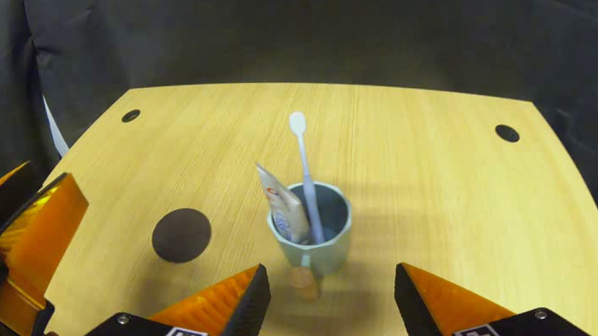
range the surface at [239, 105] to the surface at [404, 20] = 366 millimeters
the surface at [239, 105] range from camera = 556 millimeters
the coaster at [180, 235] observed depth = 340 millimeters
